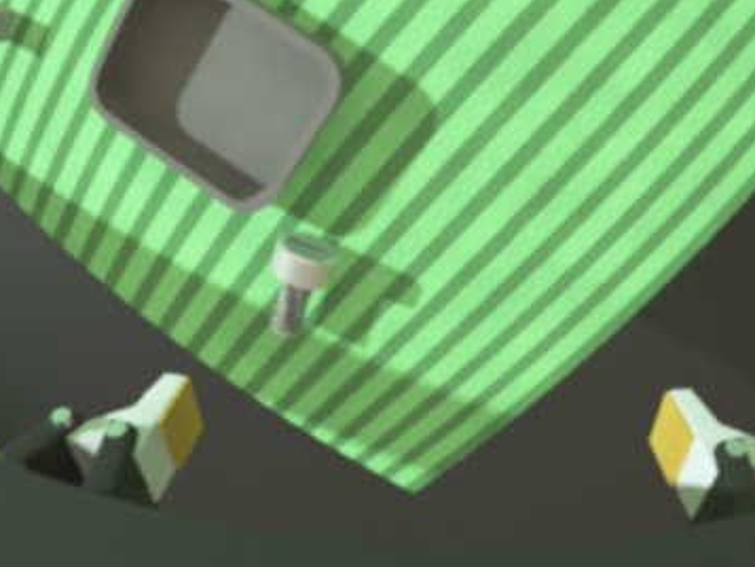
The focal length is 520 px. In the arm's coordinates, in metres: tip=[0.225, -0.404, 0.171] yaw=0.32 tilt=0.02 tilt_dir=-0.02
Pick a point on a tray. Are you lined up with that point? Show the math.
Tray: pixel (214, 83)
Where the gripper would land: (426, 171)
Gap right in the picture ≈ -0.126 m
Gap up in the picture ≈ 0.052 m
Picture right, in the arm's axes = (cos(yaw), sin(yaw)) = (cos(0.32), sin(0.32)) = (0.949, 0.315)
Picture up, in the arm's axes = (-sin(yaw), cos(yaw)) = (-0.315, 0.949)
Move = gap right × picture right + gap up × picture up = -0.126 × (0.949, 0.315) + 0.052 × (-0.315, 0.949) = (-0.136, 0.010) m
Target = tip + move = (0.225, -0.404) + (-0.136, 0.010) = (0.089, -0.394) m
Length of the move = √((-0.136)² + 0.010²) = 0.136 m
Lined up (within 0.02 m)? 0.136 ≥ 0.02, so no
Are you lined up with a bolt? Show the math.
Bolt: pixel (303, 271)
Where the gripper would land: (426, 171)
Gap right in the picture ≈ -0.068 m
Gap up in the picture ≈ -0.050 m
Picture right, in the arm's axes = (cos(yaw), sin(yaw)) = (cos(0.32), sin(0.32)) = (0.949, 0.315)
Picture up, in the arm's axes = (-sin(yaw), cos(yaw)) = (-0.315, 0.949)
Move = gap right × picture right + gap up × picture up = -0.068 × (0.949, 0.315) + (-0.050) × (-0.315, 0.949) = (-0.049, -0.069) m
Target = tip + move = (0.225, -0.404) + (-0.049, -0.069) = (0.176, -0.473) m
Length of the move = √((-0.049)² + (-0.069)²) = 0.085 m
Lined up (within 0.02 m)? 0.085 ≥ 0.02, so no
